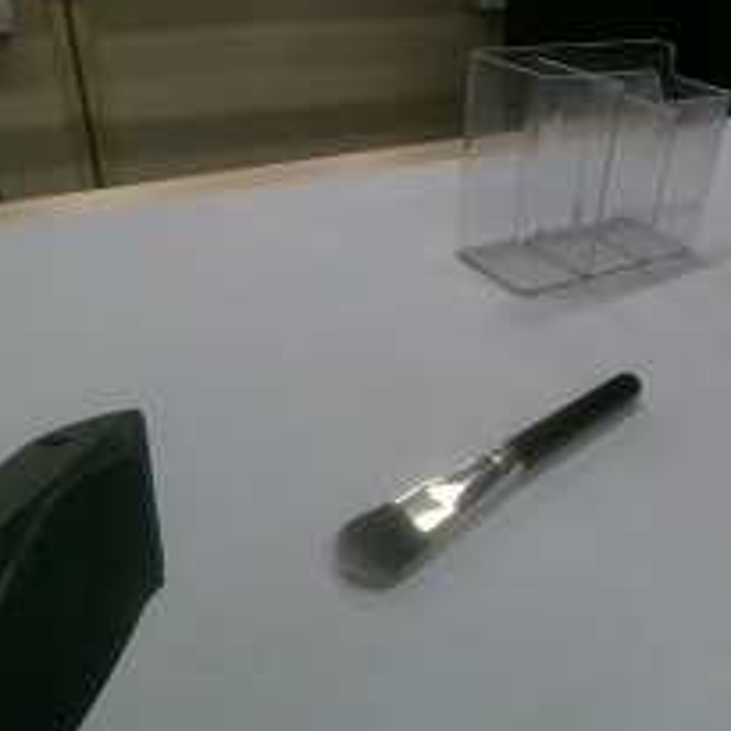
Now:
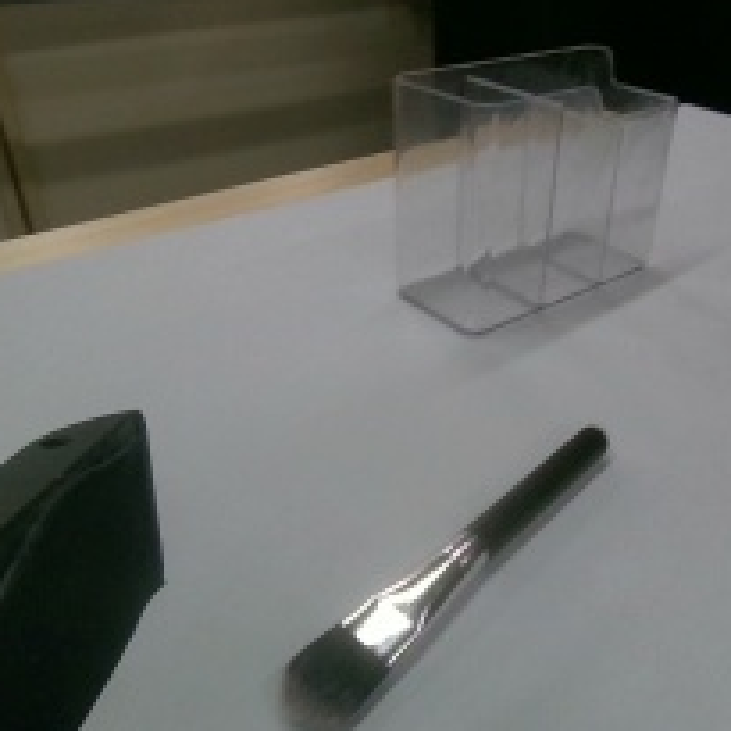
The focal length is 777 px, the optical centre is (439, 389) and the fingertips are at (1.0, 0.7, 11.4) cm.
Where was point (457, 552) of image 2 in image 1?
[498, 457]
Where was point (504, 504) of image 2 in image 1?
[543, 425]
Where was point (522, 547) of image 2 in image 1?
[555, 465]
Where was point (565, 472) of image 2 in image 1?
[600, 408]
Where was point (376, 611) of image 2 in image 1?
[422, 496]
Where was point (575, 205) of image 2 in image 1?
[628, 190]
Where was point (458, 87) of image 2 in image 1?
[528, 63]
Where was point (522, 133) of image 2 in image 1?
[584, 111]
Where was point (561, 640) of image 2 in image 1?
[585, 540]
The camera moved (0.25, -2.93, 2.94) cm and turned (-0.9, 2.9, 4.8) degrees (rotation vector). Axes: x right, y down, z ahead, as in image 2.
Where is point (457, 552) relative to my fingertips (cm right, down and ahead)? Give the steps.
Match in image 1: (498, 457)
Lens distortion: small
With the camera's turn undone = (498, 457) rotated by (0.9, -2.9, -4.8) degrees = (464, 441)
Parallax in y = 441 - 552 = -111 px
Pixels from centre = 441 - 389 = 52 px
Depth = (focal length × move down - pixels from centre × move ahead) / parallax = (777 × (-2.93) - 52 × 2.94) / (-111) = (-2276.61 - 152.88) / (-111) = -2429.49 / (-111) = 21.9 cm
Right of the camera = (x - centre x) × depth / focal length = (457 - 439) × 21.9 / 777 = 0.5 cm
Down from the camera = (y - centre y) × depth / focal length = (552 - 389) × 21.9 / 777 = 4.6 cm
From the fingertips = (right, down, depth) - fingertips = (0.5, 4.6, 21.9) - (1.0, 0.7, 11.4) = (-0.5, 3.9, 10.5) cm
Between the fingers? no
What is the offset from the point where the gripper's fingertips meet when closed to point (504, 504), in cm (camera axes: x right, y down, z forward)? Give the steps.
Match in image 1: (543, 425)
Lens distortion: small
With the camera's turn undone = (543, 425) rotated by (0.9, -2.9, -4.8) degrees = (505, 405)
Parallax in y = 405 - 504 = -99 px
Pixels from centre = 405 - 389 = 16 px
Depth = (focal length × move down - pixels from centre × move ahead) / parallax = (777 × (-2.93) - 16 × 2.94) / (-99) = (-2276.61 - 47.04) / (-99) = -2323.65 / (-99) = 23.5 cm
Right of the camera = (x - centre x) × depth / focal length = (504 - 439) × 23.5 / 777 = 2.0 cm
Down from the camera = (y - centre y) × depth / focal length = (504 - 389) × 23.5 / 777 = 3.5 cm
From the fingertips = (right, down, depth) - fingertips = (2.0, 3.5, 23.5) - (1.0, 0.7, 11.4) = (1.0, 2.8, 12.1) cm
Between the fingers? no
